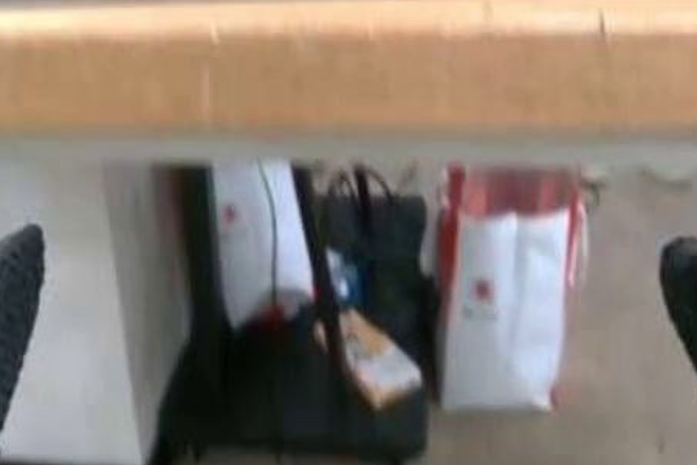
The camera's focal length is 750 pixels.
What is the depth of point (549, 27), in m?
0.188
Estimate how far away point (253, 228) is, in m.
1.201
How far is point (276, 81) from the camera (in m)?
0.204
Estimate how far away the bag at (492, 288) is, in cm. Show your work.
True size: about 20.1 cm
Edges: (442, 288), (569, 290)
Size in the image = sqrt((569 - 442)^2 + (290 - 288)^2) = 127 px
Depth = focal length * true size / size in the image = 750 * 20.1 / 127 = 118.7 cm
